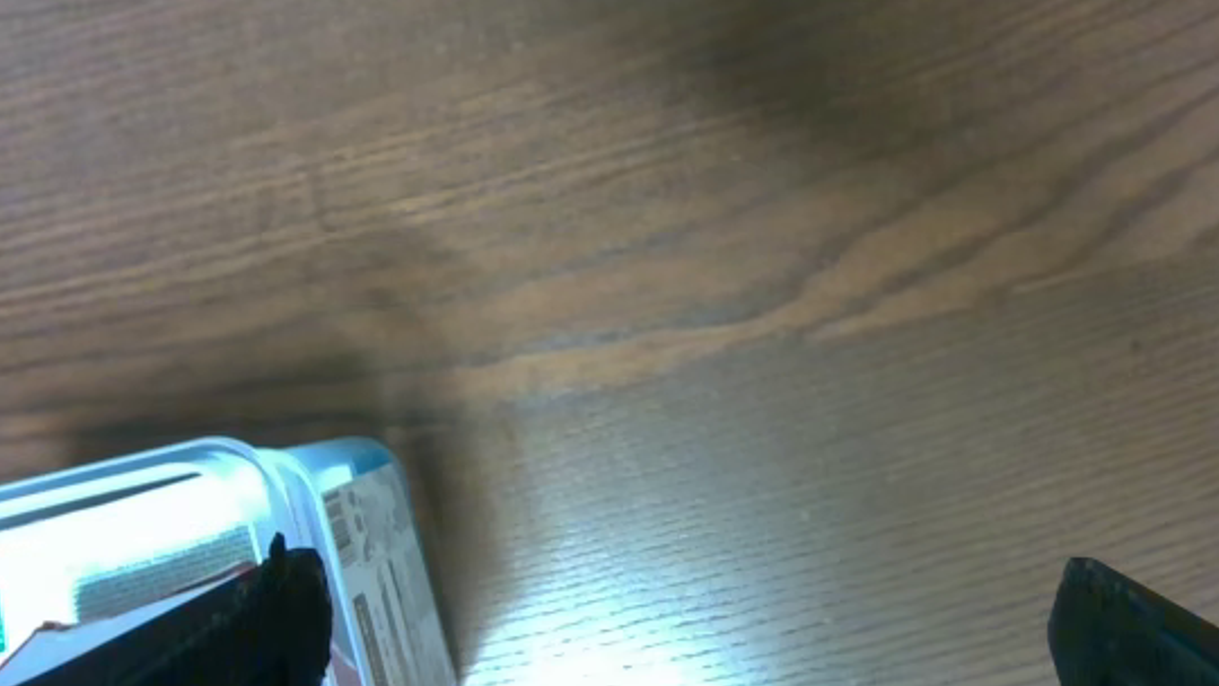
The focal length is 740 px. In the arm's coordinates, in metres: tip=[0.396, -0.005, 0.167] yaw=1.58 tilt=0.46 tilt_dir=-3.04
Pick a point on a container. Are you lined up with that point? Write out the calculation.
Container: at (100, 533)
Spot straight below the gripper: (711, 457)
Offset right in the image ~ -0.182 m
Offset up in the image ~ -0.019 m
Image right, in the arm's axes = (cos(yaw), sin(yaw)) = (cos(1.58), sin(1.58)) = (-0.009, 1.000)
Image up, in the arm's axes = (-sin(yaw), cos(yaw)) = (-1.000, -0.009)
Move = offset right * image right + offset up * image up = -0.182 * (-0.009, 1.000) + (-0.019) * (-1.000, -0.009) = (0.021, -0.182) m
New position = tip + move = (0.396, -0.005) + (0.021, -0.182) = (0.417, -0.187) m
Length of the move = sqrt(0.021**2 + (-0.182)**2) = 0.183 m
Lined up (within 0.02 m)? 0.183 >= 0.02, so no
